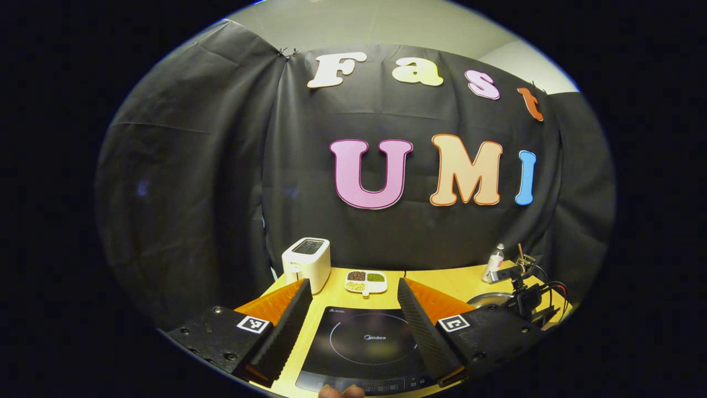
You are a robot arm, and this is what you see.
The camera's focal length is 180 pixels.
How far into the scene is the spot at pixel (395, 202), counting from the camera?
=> It's about 65.1 cm away.
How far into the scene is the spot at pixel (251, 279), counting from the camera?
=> It's about 66.8 cm away.
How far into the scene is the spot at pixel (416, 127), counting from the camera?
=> It's about 58.8 cm away.
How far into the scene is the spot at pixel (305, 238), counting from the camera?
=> It's about 68.0 cm away.
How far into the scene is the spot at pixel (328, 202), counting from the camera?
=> It's about 70.1 cm away.
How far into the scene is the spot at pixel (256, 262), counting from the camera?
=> It's about 70.9 cm away.
